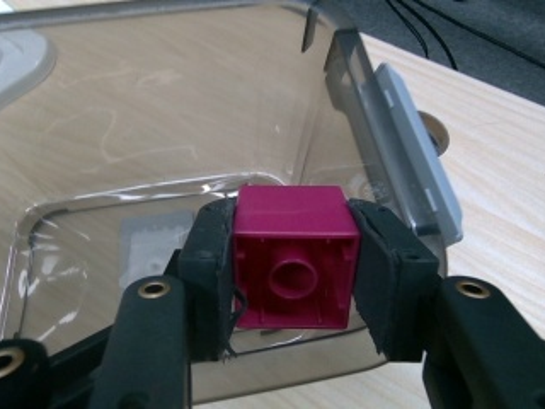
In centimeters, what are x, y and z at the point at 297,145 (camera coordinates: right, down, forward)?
(1.5, -3.7, 23.6)

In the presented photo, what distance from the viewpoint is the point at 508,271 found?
0.806ft

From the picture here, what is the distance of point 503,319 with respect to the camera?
0.200ft

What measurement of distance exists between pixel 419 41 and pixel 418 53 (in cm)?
6.1

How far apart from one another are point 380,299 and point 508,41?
1.537 metres

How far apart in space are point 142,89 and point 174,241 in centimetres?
9.9

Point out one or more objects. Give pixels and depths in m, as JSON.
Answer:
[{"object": "magenta block", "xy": [292, 256], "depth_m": 0.087}]

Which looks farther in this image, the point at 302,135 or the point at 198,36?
the point at 302,135

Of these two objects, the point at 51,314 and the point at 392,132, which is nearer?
the point at 392,132

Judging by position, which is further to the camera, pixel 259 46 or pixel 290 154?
pixel 290 154

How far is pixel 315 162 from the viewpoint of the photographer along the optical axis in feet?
0.690

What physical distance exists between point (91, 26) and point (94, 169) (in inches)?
4.95

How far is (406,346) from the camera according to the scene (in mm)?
76

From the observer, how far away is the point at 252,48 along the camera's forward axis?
0.187m

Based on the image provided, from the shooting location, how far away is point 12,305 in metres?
0.226

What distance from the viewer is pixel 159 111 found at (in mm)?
220

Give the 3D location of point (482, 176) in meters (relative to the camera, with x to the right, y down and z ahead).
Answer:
(0.156, -0.021, 0.279)

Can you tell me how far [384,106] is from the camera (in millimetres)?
148
